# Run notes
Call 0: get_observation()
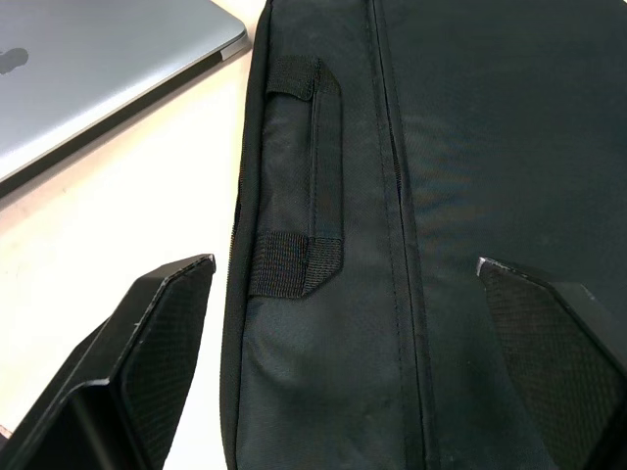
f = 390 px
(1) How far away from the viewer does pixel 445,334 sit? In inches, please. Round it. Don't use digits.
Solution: seven inches
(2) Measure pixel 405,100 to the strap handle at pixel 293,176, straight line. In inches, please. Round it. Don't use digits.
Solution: three inches
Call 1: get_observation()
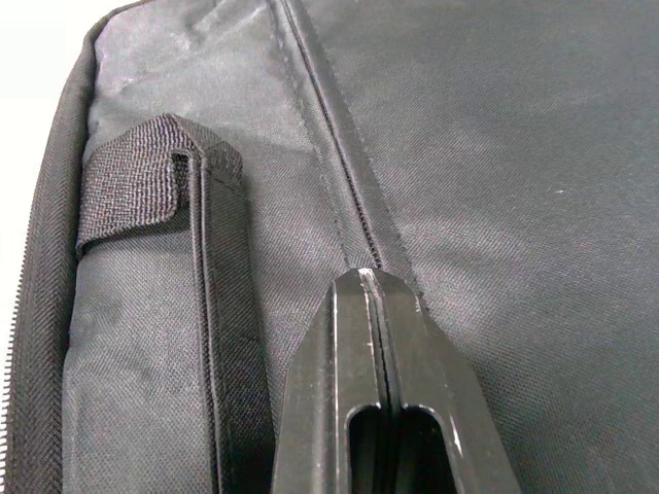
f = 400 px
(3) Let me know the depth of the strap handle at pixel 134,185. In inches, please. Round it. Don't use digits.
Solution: five inches
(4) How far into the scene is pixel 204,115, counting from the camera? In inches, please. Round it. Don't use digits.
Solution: six inches
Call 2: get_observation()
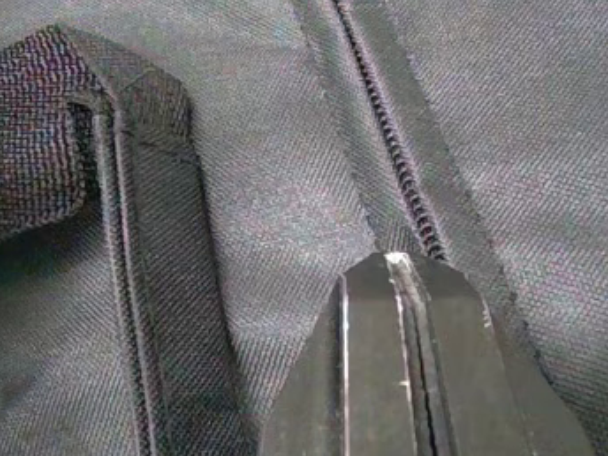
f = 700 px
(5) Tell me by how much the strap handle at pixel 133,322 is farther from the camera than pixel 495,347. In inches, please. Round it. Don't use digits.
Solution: one inch
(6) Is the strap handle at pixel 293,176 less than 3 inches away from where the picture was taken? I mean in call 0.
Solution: no
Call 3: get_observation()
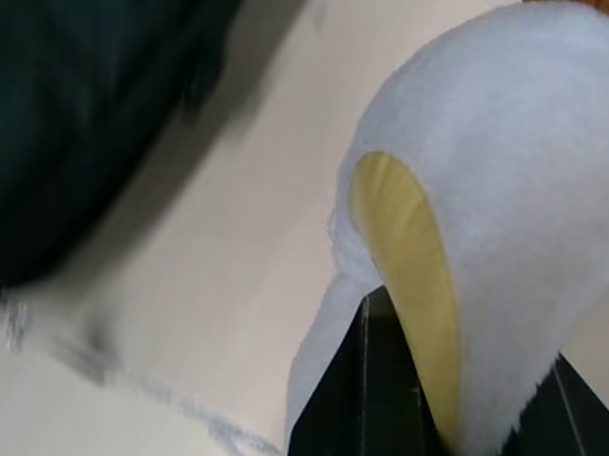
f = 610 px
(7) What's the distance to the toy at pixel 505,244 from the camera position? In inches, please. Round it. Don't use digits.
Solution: two inches
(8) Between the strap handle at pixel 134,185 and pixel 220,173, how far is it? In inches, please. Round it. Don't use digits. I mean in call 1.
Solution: one inch
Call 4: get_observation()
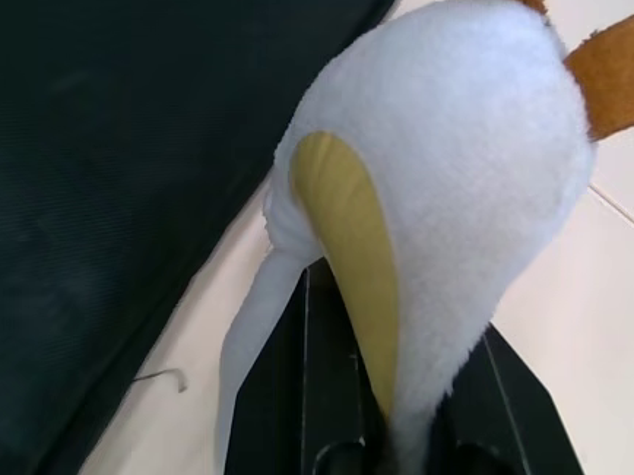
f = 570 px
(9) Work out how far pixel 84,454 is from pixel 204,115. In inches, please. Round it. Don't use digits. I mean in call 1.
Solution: four inches
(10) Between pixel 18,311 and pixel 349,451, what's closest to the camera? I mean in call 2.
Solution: pixel 349,451
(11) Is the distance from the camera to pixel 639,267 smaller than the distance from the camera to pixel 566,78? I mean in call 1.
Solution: yes
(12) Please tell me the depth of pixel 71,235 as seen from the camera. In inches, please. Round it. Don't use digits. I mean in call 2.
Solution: five inches
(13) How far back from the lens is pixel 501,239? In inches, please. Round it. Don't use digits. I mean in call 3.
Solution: two inches
